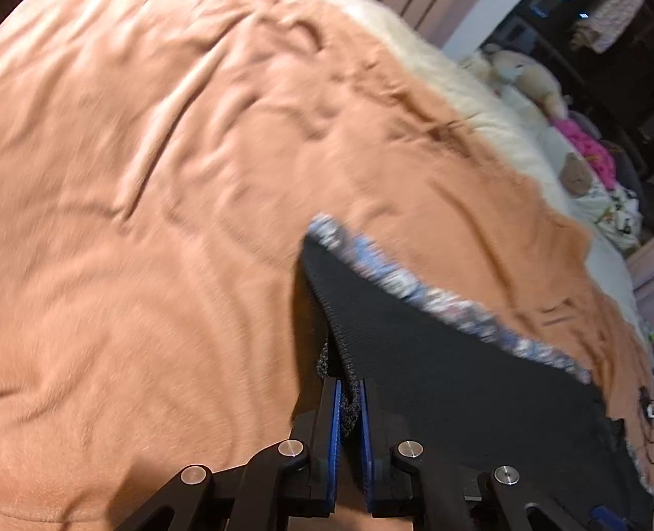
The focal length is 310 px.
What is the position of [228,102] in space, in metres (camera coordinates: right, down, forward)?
(-0.087, -0.144, 0.240)

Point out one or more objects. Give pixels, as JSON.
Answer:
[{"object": "black garment", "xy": [446, 359]}]

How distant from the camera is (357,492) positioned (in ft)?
0.486

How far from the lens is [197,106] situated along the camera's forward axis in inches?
8.62

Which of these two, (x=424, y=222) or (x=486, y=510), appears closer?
(x=486, y=510)

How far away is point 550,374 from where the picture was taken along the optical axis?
276 mm

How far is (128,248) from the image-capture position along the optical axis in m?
0.176

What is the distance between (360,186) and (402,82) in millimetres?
305

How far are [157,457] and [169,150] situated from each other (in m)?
0.203

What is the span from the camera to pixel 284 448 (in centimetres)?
7.1

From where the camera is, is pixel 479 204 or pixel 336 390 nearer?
pixel 336 390

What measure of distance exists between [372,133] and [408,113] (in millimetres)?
174

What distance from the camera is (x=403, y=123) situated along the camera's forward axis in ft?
1.384

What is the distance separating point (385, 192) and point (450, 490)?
272mm

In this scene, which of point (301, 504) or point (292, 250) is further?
point (292, 250)

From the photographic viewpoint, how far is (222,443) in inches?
5.54

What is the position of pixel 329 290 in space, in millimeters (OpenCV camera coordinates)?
(1, 17, 215)

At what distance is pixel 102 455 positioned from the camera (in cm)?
10.6
